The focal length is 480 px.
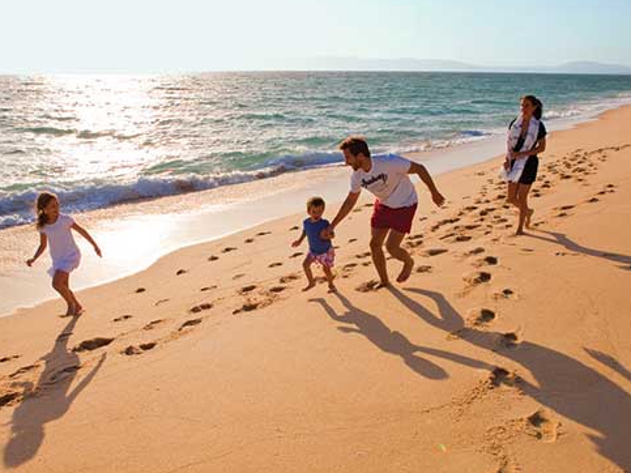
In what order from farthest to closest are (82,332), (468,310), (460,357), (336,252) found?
(336,252), (82,332), (468,310), (460,357)

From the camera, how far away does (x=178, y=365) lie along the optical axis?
3371 mm

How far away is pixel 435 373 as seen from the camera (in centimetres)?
295

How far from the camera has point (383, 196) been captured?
4328mm

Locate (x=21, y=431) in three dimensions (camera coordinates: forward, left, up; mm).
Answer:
(2817, 1715, -1139)

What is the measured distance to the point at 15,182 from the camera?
11.9 metres

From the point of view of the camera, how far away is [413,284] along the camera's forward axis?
14.4 ft

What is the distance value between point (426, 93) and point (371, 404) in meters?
48.8

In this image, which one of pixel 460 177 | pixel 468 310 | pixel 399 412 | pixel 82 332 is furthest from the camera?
pixel 460 177

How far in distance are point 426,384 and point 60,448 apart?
205 centimetres

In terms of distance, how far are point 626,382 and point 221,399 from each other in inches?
90.3

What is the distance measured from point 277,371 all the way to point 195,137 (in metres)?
17.6

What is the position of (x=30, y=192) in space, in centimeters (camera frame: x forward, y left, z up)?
(1062, 628, 97)

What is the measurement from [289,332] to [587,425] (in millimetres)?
2043

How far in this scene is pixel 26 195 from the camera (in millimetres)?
10507

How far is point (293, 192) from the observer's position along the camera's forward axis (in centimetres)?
1066

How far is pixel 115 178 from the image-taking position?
12.3 metres

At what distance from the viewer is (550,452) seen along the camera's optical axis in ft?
7.36

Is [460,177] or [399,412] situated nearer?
[399,412]

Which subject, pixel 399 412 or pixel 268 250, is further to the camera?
pixel 268 250

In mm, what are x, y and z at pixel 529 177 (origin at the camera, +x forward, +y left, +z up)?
(5619, -2490, 692)

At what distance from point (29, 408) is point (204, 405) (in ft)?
3.96

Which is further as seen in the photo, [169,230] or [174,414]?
[169,230]
